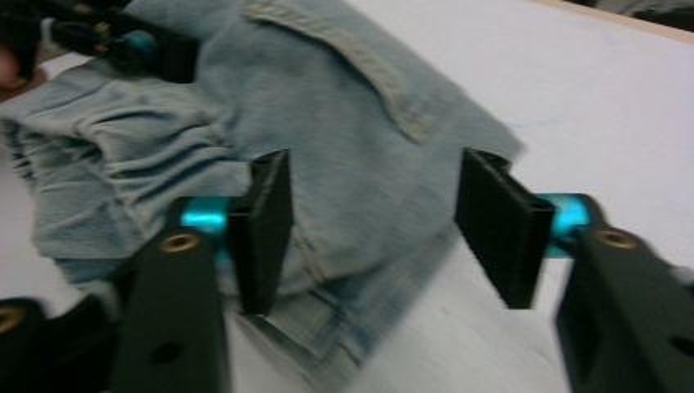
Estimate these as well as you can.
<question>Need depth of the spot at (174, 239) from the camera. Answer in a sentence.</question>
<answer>From the viewpoint of this photo, the spot at (174, 239) is 7.2 cm away.</answer>
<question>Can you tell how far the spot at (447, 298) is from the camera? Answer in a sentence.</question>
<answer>From the viewpoint of this photo, the spot at (447, 298) is 15.7 cm away.</answer>
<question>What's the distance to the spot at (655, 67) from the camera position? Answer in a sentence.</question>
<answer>Seen from the camera, the spot at (655, 67) lies at a depth of 27.4 cm.</answer>
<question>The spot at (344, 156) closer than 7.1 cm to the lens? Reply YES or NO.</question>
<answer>NO</answer>
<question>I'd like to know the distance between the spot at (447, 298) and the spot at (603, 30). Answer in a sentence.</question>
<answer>The actual distance between the spot at (447, 298) and the spot at (603, 30) is close to 31.4 cm.</answer>
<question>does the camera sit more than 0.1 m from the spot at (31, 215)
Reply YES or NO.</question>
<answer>YES</answer>
